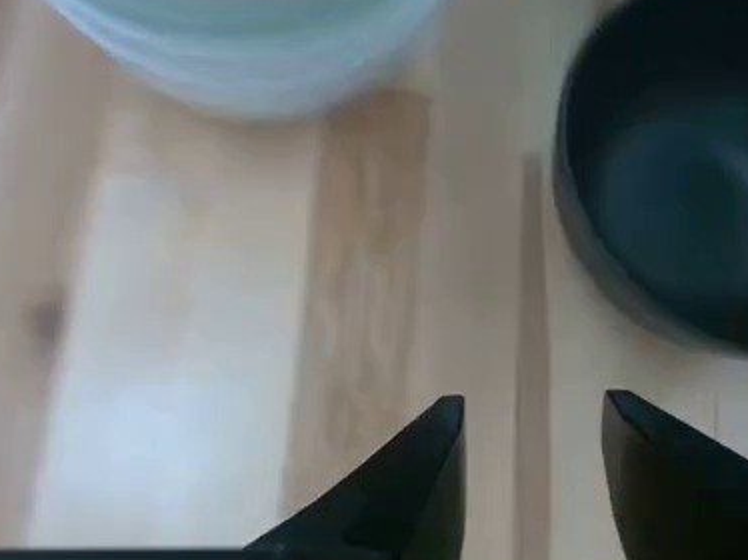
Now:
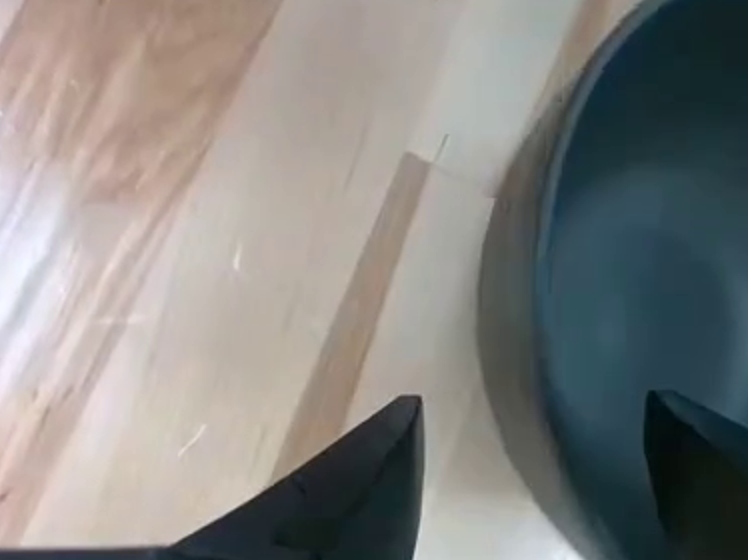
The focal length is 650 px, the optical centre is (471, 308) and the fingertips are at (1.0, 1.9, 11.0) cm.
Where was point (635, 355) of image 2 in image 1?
[687, 236]
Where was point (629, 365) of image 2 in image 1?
[686, 244]
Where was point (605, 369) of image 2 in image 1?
[674, 252]
